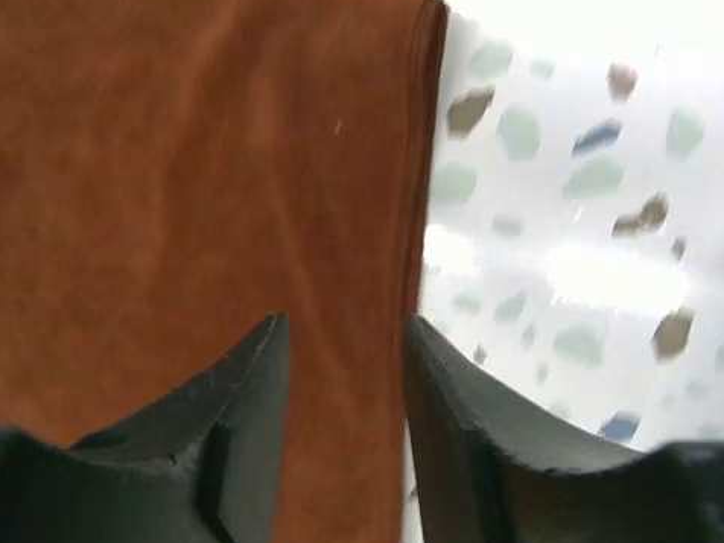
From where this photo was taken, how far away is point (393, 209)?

about 23.0 cm

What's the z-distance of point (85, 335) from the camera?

about 28.5 cm

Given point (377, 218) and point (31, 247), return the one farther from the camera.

point (31, 247)

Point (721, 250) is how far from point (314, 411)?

about 17.4 cm

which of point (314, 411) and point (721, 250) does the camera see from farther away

point (314, 411)

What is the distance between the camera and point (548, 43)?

about 20.5 cm

